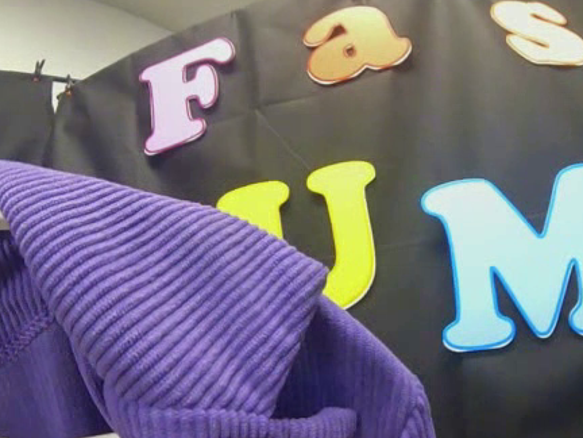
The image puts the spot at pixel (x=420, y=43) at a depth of 859 mm.
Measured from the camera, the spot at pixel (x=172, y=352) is 92 mm away.
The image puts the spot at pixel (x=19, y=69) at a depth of 1259 mm.
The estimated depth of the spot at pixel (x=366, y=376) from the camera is 119 mm.
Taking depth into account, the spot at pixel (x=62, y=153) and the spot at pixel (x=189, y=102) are 458 mm apart.
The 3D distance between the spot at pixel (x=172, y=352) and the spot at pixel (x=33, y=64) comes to 1694 mm.
